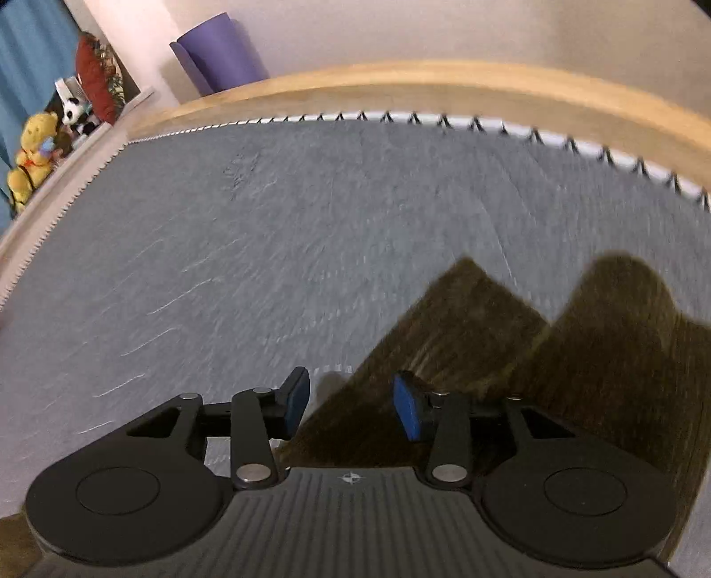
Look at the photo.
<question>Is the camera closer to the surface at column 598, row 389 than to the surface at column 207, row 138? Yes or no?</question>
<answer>yes</answer>
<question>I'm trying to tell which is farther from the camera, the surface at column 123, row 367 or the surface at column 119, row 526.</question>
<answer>the surface at column 123, row 367</answer>
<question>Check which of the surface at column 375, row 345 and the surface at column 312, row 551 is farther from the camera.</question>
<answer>the surface at column 375, row 345</answer>
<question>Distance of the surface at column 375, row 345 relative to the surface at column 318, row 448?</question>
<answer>0.063m</answer>
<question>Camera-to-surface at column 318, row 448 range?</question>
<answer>0.157m</answer>
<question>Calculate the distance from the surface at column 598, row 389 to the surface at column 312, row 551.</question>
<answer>0.149m</answer>
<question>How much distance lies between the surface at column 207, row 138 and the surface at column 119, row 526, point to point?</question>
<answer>0.606m</answer>
